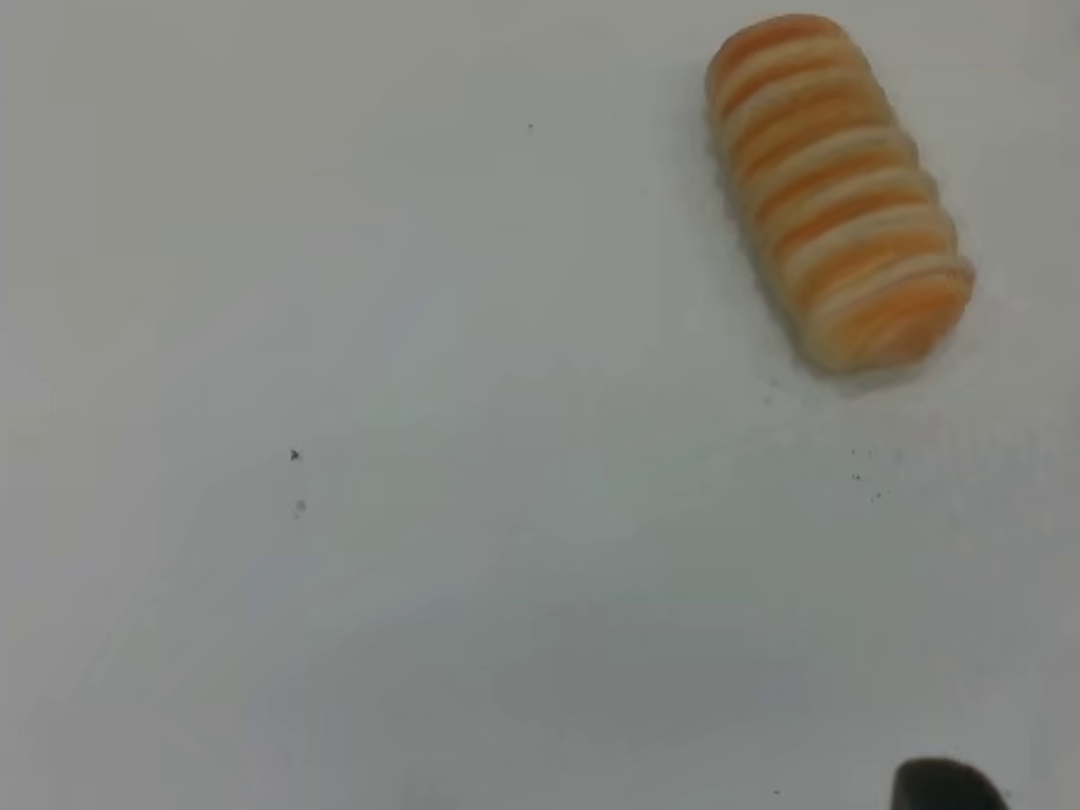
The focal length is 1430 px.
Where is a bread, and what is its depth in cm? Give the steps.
Location: (839, 191)
Edge pixels: (752, 24), (909, 365)
Size in the image = √((909 − 752)² + (365 − 24)²) = 375 px
Real size ≈ 13.3 cm
Depth = focal length × real size ÷ size in the image = 1430 × 13.3 ÷ 375 = 50.7 cm
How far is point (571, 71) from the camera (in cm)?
57.2
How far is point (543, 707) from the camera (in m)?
0.46
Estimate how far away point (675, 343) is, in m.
0.51
